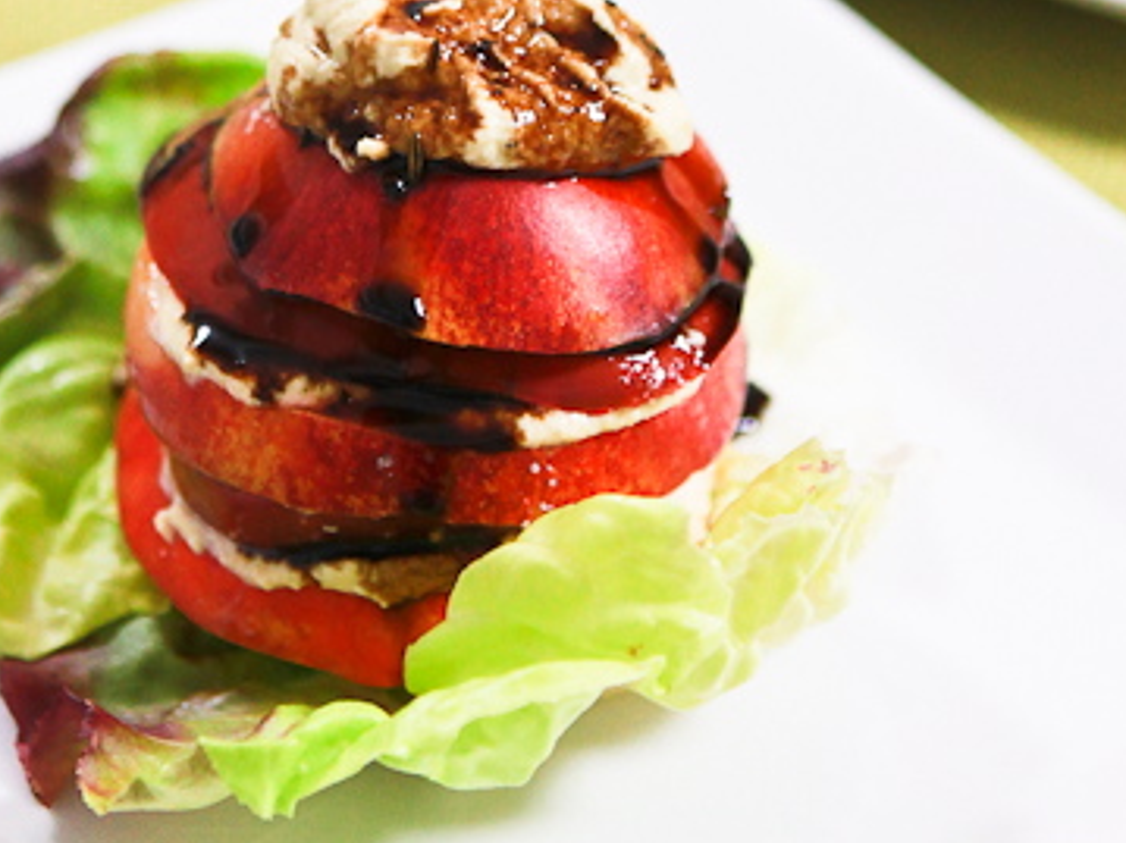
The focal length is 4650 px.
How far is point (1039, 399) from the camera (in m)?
0.573
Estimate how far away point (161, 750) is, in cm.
50.2
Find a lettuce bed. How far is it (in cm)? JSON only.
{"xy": [61, 571], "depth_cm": 53.7}
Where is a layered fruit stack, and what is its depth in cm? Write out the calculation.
Pixel: (421, 305)
Endpoints: (202, 625), (622, 10)
Apparent size = sqrt((622 - 202)^2 + (625 - 10)^2) = 745 px
Real size ≈ 8.3 cm
Distance = focal length * real size / apparent size = 4650 * 8.3 / 745 = 51.8 cm
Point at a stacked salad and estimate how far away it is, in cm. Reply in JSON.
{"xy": [334, 405], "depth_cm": 51.6}
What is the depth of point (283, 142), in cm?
52.6
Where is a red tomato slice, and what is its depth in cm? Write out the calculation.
Pixel: (428, 468)
Endpoints: (164, 443), (722, 443)
Apparent size = 722 - 164 = 558 px
Real size ≈ 6.2 cm
Distance = focal length * real size / apparent size = 4650 * 6.2 / 558 = 51.7 cm
